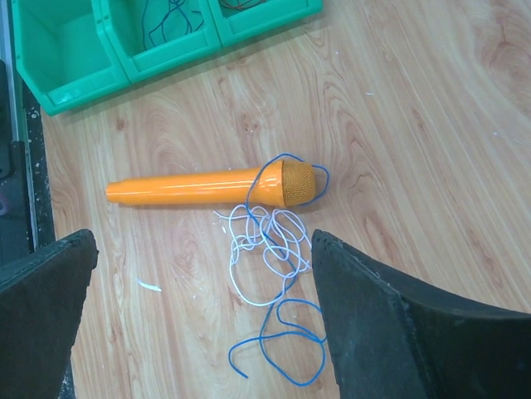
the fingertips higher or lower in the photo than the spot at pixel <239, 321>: Higher.
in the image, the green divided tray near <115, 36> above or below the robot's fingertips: Above.
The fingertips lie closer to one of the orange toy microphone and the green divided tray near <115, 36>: the orange toy microphone.
